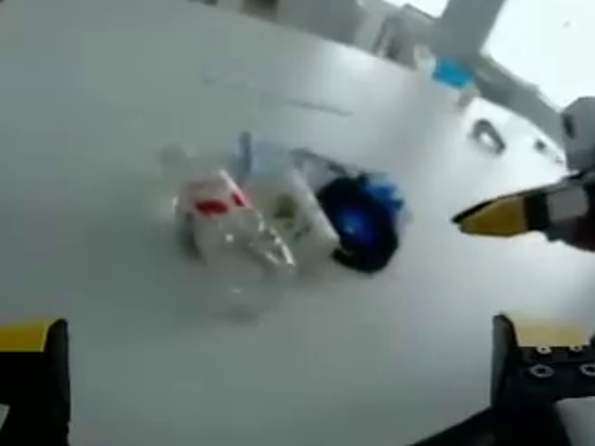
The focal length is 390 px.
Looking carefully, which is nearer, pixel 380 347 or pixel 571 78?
pixel 380 347

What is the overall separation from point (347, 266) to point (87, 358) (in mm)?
265

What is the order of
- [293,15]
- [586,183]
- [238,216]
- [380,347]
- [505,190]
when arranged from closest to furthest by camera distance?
[586,183]
[238,216]
[380,347]
[505,190]
[293,15]

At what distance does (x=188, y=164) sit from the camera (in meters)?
0.391

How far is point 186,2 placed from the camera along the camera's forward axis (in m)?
0.968

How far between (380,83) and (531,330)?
104.1cm

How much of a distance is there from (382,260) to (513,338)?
0.329 metres

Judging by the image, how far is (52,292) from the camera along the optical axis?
9.56 inches

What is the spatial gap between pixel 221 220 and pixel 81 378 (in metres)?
0.164

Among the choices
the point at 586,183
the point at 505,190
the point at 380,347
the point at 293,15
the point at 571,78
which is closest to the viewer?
the point at 586,183

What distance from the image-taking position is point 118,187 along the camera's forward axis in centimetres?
35.0

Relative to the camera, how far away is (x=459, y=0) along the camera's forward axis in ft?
8.886

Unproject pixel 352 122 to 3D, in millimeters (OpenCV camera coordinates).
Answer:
(106, -186, 715)

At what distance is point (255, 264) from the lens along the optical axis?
35.5cm

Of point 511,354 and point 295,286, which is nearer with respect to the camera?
point 511,354

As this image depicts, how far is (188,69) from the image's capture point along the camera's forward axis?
0.615 metres

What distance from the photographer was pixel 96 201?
0.324m

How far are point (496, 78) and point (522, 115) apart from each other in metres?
0.372

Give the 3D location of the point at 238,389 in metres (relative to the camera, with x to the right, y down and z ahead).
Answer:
(-0.039, 0.120, 0.258)

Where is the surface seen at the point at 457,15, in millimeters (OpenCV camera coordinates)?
(1386, -1663, 2744)

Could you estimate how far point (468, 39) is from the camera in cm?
268.0

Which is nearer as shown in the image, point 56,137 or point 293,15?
point 56,137

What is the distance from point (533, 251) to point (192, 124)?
615 millimetres
